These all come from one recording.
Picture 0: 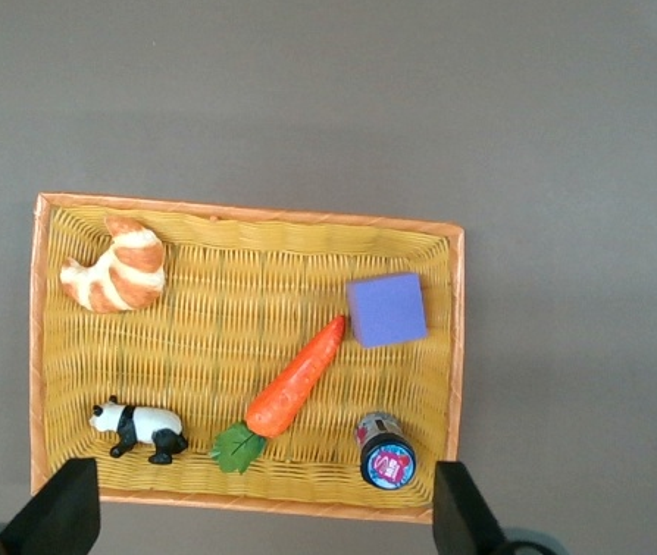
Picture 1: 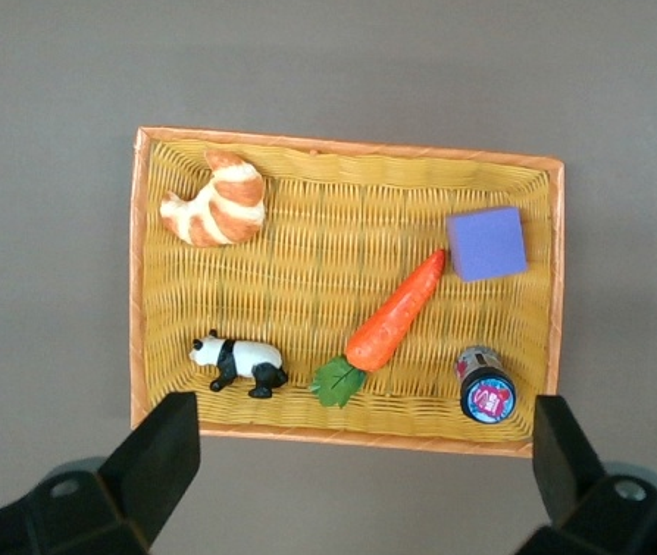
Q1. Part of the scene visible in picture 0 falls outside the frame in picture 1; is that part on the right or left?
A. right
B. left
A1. A.

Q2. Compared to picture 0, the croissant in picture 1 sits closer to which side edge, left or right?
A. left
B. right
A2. B.

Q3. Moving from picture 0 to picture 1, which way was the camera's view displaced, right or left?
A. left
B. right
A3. A.

